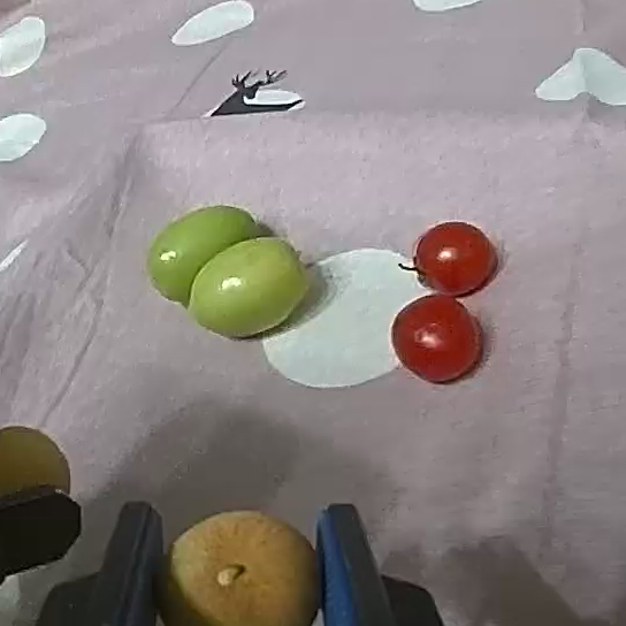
* **depth reading for the tan round fruit seen at (238, 601):** 10.2 cm
* **3D distance between the green apple seen at (251, 289) and the tan round fruit seen at (238, 601):** 17.1 cm
* **the green apple seen at (251, 289) grasp width:** 4.6 cm
* **the green apple seen at (251, 289) range from camera:** 26.2 cm
